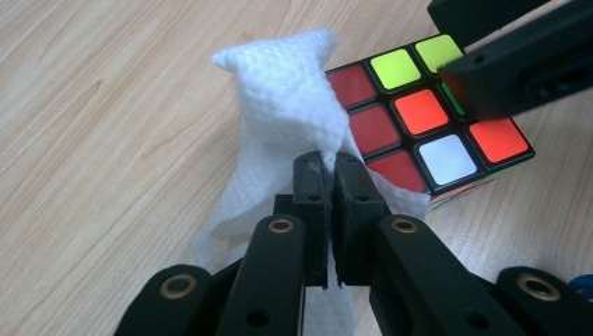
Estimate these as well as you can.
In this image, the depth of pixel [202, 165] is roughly 6in.
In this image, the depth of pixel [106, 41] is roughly 8in.
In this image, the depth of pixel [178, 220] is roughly 6in.
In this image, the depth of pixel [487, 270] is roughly 5in.
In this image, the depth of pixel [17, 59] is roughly 8in.
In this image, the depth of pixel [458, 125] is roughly 4in.
